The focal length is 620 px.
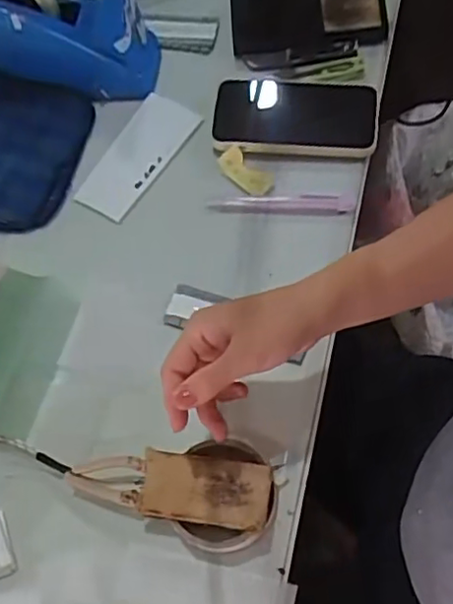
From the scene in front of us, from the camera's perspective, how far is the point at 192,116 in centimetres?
68.7

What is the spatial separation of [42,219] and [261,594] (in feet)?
1.37

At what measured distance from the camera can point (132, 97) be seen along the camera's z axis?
2.361ft

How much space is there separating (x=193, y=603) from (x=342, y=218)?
0.38m

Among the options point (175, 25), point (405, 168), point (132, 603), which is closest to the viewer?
point (132, 603)

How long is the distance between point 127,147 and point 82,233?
105 millimetres

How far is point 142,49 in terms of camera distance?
27.34 inches

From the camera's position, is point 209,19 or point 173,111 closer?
point 173,111

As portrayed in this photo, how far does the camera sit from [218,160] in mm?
658

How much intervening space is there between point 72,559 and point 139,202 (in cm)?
35.0

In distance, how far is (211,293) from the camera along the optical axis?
23.28 inches

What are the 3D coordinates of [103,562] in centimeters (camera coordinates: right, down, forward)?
(-9.9, 21.1, 47.6)

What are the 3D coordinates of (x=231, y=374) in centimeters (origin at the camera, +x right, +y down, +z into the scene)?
(0.4, 5.2, 42.2)

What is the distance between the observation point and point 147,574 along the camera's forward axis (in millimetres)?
471

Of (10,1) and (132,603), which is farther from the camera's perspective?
(10,1)

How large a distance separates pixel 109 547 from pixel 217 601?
0.10 metres

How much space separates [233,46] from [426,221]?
36.5 cm

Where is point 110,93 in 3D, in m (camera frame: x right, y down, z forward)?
(-0.117, -0.207, 0.709)

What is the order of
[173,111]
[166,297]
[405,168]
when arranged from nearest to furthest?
[166,297] → [173,111] → [405,168]

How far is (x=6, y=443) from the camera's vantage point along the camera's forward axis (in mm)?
538

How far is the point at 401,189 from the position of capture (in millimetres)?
1047

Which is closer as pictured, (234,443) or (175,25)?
(234,443)

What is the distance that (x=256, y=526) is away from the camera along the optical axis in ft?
1.48
